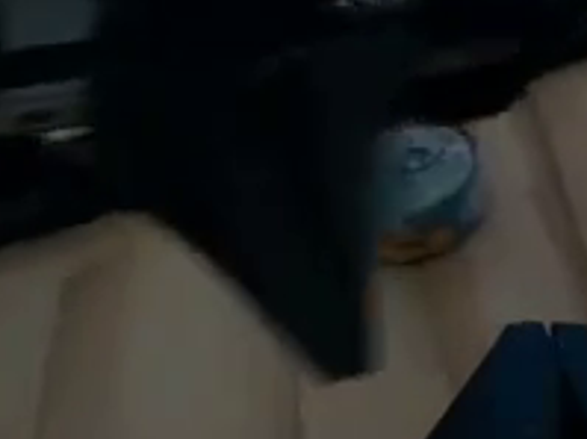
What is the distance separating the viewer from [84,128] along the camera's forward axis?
0.757 ft

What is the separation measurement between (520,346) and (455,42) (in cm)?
17.9

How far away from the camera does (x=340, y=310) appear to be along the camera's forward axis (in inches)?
8.60

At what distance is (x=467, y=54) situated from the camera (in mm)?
264

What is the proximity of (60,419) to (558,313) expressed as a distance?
0.25 meters

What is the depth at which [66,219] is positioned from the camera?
2.073ft

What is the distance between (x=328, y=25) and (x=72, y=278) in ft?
1.25

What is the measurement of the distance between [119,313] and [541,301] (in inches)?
9.24

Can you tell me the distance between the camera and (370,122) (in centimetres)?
23.7

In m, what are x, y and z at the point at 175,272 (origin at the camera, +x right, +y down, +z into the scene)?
(-0.063, 0.030, 0.560)

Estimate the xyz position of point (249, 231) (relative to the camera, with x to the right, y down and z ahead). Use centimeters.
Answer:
(-0.9, 0.3, 22.1)

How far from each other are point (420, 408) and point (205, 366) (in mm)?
121

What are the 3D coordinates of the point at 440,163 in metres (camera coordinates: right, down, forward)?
(0.079, -0.030, 0.498)

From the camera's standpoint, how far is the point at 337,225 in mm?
225

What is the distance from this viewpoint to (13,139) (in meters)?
0.23

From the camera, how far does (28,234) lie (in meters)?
0.64

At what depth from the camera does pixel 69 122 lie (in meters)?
0.23
